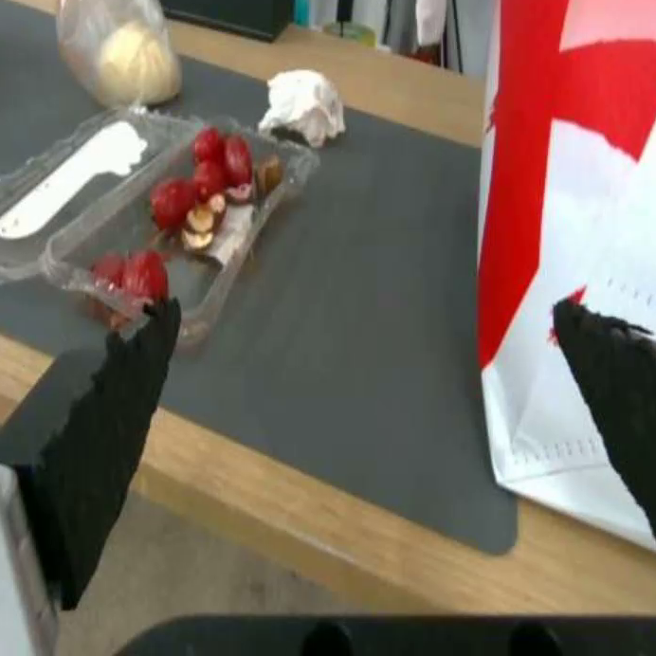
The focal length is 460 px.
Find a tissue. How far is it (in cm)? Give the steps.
Location: (304, 102)
Edge pixels: (268, 98), (343, 116)
Size in the image = √((343 − 268)² + (116 − 98)²) = 77 px
Physical size ≈ 7.9 cm
Depth = focal length × physical size / size in the image = 460 × 7.9 / 77 = 47.2 cm
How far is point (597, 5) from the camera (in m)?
0.168
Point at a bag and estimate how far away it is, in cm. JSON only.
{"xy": [112, 33], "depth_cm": 42.3}
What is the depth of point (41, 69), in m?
0.471
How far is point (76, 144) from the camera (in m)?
0.383
